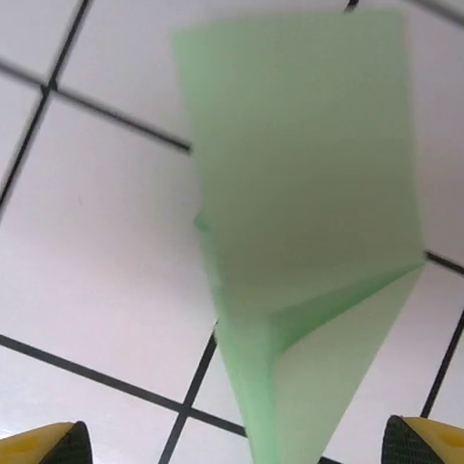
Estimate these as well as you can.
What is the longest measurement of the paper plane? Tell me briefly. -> Roughly 17.5 centimetres at its longest.
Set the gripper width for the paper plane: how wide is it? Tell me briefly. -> Close to 9.5 centimetres.
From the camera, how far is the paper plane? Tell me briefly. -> Roughly 19.6 centimetres.
